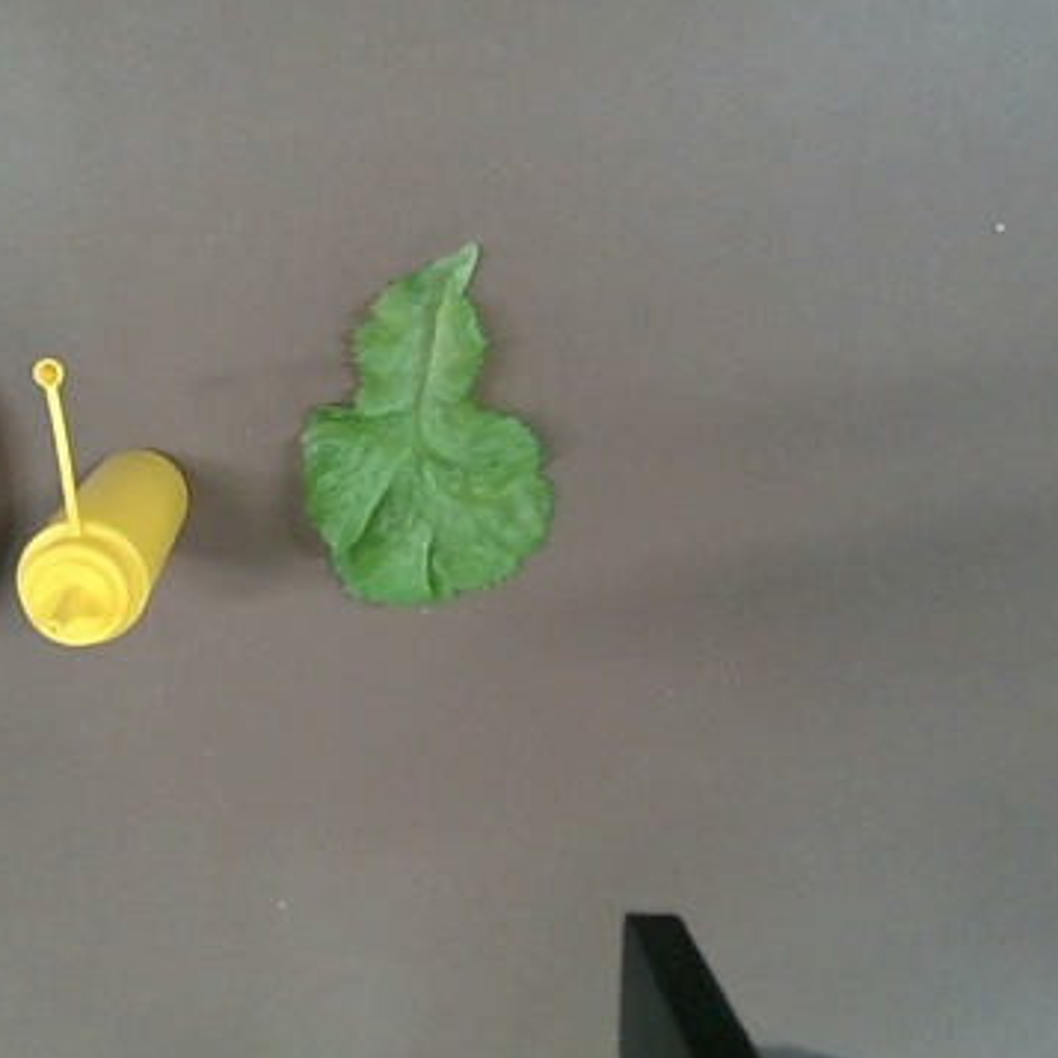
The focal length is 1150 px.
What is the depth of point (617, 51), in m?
0.503
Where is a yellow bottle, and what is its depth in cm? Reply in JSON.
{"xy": [90, 564], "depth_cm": 40.3}
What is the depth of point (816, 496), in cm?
55.7
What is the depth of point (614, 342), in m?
0.537
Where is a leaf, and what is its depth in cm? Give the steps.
Location: (428, 490)
Opposite edges: (371, 316), (461, 592)
Size in pixels = √((461 − 371)² + (592 − 316)²) = 290 px
True size ≈ 13.9 cm
Distance from the camera = focal length × true size ÷ size in pixels = 1150 × 13.9 ÷ 290 = 55.1 cm
